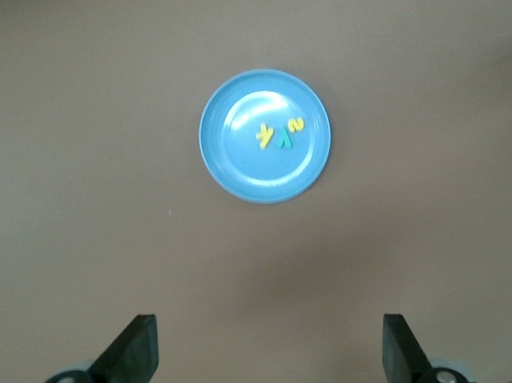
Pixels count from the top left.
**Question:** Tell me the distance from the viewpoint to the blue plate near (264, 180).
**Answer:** Approx. 0.601 metres

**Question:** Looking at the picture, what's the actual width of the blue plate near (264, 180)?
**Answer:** Approx. 0.201 metres

